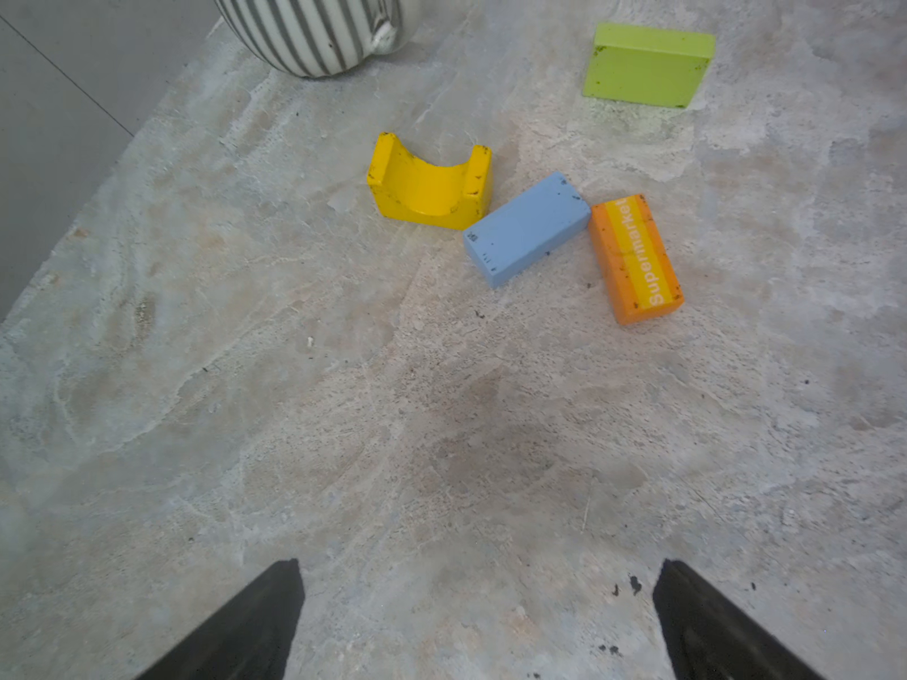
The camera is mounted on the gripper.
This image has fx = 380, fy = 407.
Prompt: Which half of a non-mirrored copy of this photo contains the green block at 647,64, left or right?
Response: right

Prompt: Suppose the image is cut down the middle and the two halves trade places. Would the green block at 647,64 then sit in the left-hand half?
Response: yes

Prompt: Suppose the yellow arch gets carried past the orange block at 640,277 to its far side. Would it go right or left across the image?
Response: right

